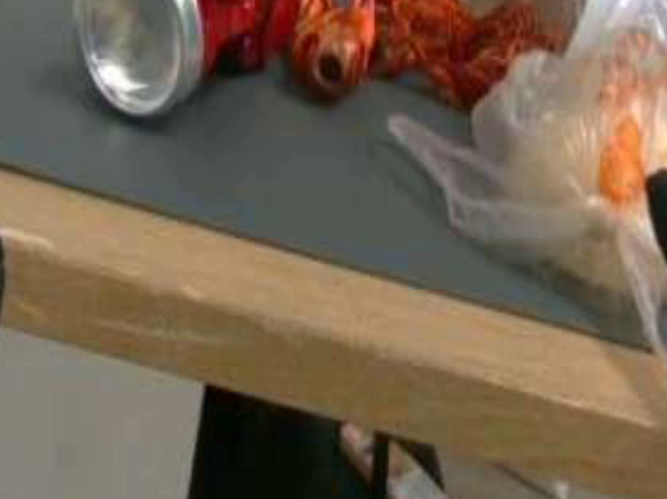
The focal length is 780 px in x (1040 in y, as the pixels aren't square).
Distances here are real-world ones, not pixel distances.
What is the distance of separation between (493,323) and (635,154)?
6.9 centimetres

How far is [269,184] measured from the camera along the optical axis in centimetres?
27.8

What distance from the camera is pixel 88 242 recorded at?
0.215m

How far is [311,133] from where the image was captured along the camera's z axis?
12.80 inches

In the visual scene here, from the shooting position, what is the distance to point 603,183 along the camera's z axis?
27.1cm

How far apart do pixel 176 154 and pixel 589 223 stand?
14.2 centimetres

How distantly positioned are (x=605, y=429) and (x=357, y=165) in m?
0.124

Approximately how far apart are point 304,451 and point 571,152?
1.037 metres

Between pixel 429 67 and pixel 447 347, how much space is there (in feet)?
0.682

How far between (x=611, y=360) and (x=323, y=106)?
15.8 centimetres

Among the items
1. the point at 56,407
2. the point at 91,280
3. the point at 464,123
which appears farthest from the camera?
the point at 56,407

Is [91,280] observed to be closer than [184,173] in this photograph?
Yes

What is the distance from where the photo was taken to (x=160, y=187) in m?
0.251

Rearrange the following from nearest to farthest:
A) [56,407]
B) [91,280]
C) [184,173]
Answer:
[91,280], [184,173], [56,407]

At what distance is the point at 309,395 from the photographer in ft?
0.730

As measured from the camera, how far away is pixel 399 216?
28.8 cm

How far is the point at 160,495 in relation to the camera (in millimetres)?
1028

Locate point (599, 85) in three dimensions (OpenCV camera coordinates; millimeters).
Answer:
(95, -45, 288)

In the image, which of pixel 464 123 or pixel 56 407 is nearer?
pixel 464 123

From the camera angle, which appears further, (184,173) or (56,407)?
(56,407)

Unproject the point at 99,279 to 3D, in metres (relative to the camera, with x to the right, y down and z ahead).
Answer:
(-0.064, 0.006, 0.209)

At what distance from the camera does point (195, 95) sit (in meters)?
0.322

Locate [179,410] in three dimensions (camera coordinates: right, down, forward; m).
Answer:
(-0.196, 0.153, 0.987)
